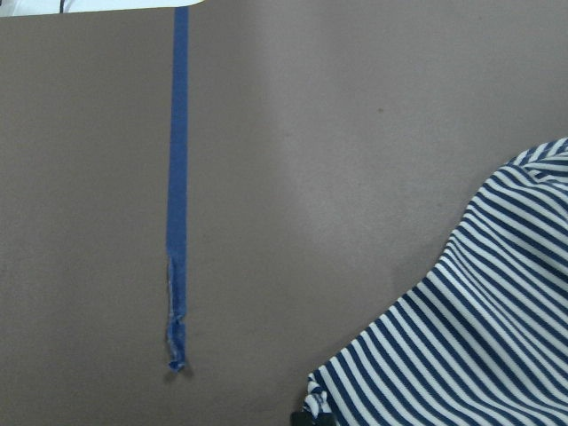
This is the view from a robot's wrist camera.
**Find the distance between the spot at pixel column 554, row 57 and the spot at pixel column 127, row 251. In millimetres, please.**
approx. 301 millimetres

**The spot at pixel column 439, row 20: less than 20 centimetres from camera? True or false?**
false

